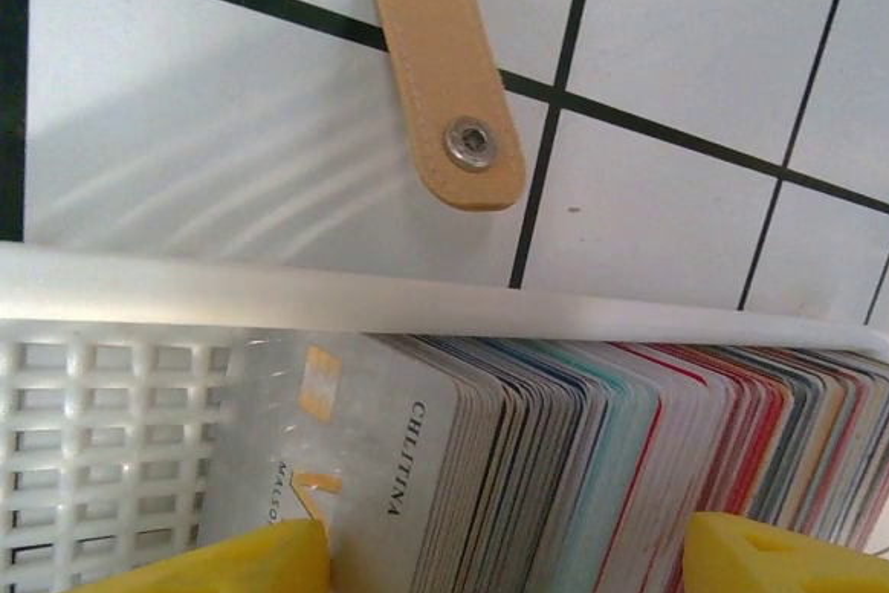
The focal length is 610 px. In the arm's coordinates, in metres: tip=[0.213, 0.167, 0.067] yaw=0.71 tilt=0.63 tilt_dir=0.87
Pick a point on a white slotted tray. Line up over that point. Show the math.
White slotted tray: pixel (92, 453)
Spot straight below the gripper: (355, 405)
Error right in the image ≈ -0.050 m
Error up in the image ≈ 0.008 m (measured in the arm's xy plane; from this camera angle, the point appears below the landing spot)
Image right, in the arm's axes = (cos(yaw), sin(yaw)) = (cos(0.71), sin(0.71)) = (0.758, 0.652)
Image up, in the arm's axes = (-sin(yaw), cos(yaw)) = (-0.652, 0.758)
Move = error right × image right + error up × image up = -0.050 × (0.758, 0.652) + 0.008 × (-0.652, 0.758) = (-0.043, -0.027) m
New position = tip + move = (0.213, 0.167) + (-0.043, -0.027) = (0.170, 0.140) m
Distance to move = √((-0.043)² + (-0.027)²) = 0.051 m
Lined up before moving (within 0.02 m)? 0.051 ≥ 0.02, so no
